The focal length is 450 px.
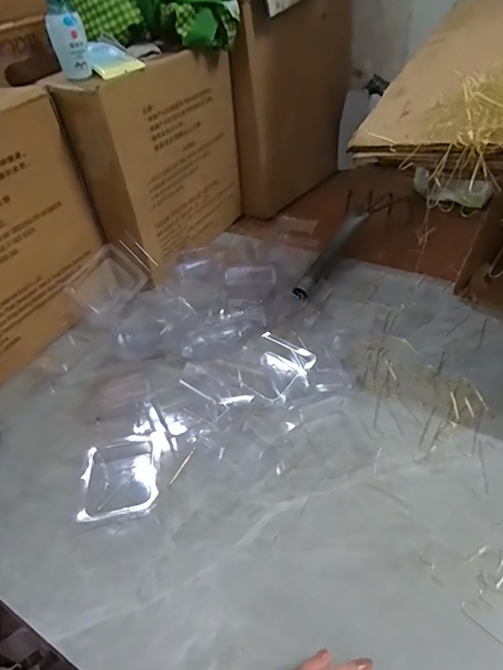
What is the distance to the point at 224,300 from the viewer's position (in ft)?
1.958

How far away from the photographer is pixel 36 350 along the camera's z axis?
0.601 m

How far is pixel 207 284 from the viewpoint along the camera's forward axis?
2.015ft

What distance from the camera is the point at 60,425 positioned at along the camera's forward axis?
19.77 inches

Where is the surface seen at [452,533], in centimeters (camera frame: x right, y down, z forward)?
(16.9, 16.7, 36.5)

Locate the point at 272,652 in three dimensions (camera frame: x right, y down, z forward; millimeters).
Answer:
(16, 233, 313)

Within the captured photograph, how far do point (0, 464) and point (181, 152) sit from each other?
18.80 inches

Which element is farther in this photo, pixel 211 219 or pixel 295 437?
pixel 211 219

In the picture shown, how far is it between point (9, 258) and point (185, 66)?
0.347 meters

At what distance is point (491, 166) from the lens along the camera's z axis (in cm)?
40.4

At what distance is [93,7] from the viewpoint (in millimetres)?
609

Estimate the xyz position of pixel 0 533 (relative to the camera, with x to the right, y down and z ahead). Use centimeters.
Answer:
(-23.5, 18.6, 40.4)

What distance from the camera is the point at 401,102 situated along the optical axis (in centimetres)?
49.1

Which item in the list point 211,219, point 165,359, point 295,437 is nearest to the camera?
point 295,437

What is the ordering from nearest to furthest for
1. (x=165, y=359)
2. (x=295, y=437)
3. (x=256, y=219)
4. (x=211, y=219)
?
(x=295, y=437) → (x=165, y=359) → (x=211, y=219) → (x=256, y=219)

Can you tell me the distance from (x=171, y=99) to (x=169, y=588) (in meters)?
0.586

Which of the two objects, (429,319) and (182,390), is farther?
(429,319)

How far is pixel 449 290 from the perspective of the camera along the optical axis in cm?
62.1

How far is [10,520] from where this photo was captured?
16.25 inches

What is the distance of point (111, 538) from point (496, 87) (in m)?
0.517

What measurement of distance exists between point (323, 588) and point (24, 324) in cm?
47.3

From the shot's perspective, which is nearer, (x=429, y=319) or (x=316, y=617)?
(x=316, y=617)

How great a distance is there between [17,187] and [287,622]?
0.531m
